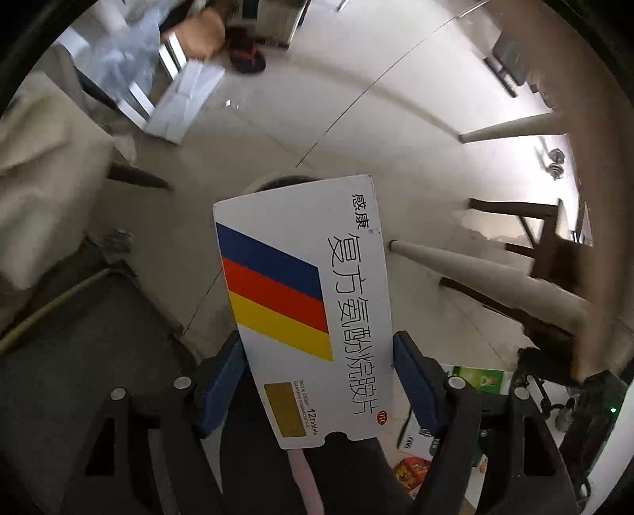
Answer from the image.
Operator: What's the z-distance of the white medicine box from the camera, in millimeters? Reply in plain English.
Robot: The depth of the white medicine box is 102mm.
